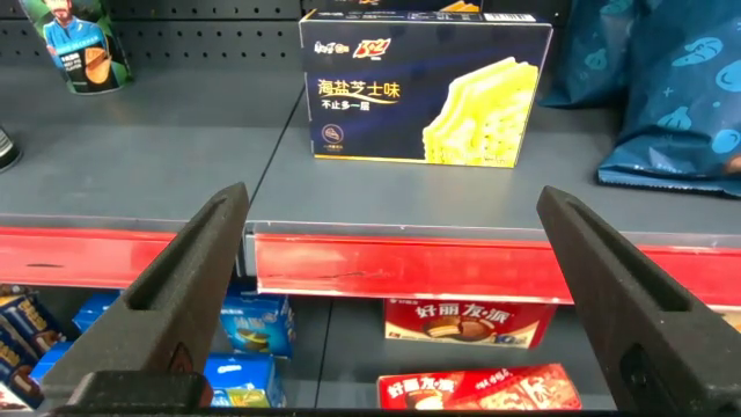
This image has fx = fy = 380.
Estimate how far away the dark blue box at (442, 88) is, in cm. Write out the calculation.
Real span ≈ 16.5 cm
Edges: (306, 84), (535, 91)
Span in pixels = √((535 - 306)² + (91 - 84)²) = 229 px
Distance from the camera = focal length × real span / span in pixels = 380 × 16.5 / 229 = 27.4 cm
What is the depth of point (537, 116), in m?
0.373
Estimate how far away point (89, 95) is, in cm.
43.2
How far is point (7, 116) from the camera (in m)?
0.388
